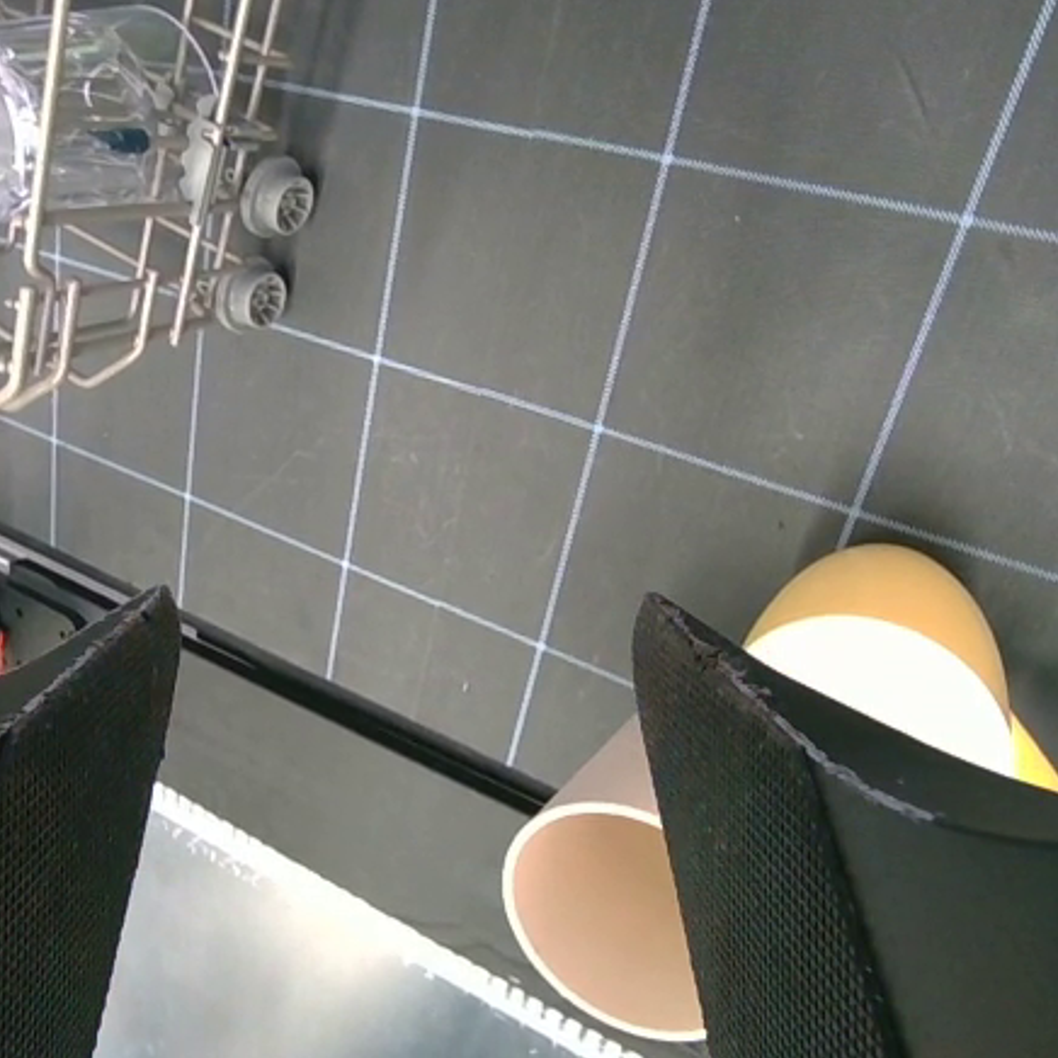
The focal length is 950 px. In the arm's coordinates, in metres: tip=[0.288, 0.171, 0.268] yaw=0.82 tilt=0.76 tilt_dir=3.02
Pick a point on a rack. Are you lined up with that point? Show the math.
Rack: at (69, 326)
Going straight down, the gripper lands at: (739, 382)
Error right in the image ≈ -0.206 m
Error up in the image ≈ 0.021 m
Image right, in the arm's axes = (cos(yaw), sin(yaw)) = (cos(0.82), sin(0.82)) = (0.682, 0.731)
Image up, in the arm's axes = (-sin(yaw), cos(yaw)) = (-0.731, 0.682)
Move = error right * image right + error up * image up = -0.206 * (0.682, 0.731) + 0.021 * (-0.731, 0.682) = (-0.156, -0.136) m
Target = tip + move = (0.288, 0.171) + (-0.156, -0.136) = (0.132, 0.035) m
Length of the move = sqrt((-0.156)^2 + (-0.136)^2) = 0.207 m
Lined up (within 0.02 m)? 0.207 >= 0.02, so no
